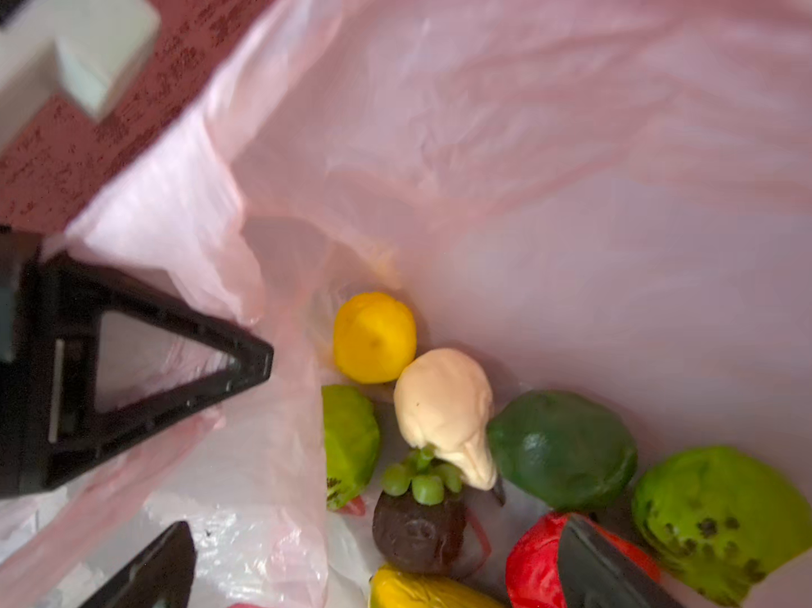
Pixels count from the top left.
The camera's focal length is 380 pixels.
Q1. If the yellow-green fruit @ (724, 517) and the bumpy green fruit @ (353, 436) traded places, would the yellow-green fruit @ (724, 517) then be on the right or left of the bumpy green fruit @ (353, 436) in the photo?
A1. left

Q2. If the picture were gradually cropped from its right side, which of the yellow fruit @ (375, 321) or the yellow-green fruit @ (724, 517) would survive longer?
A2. the yellow fruit

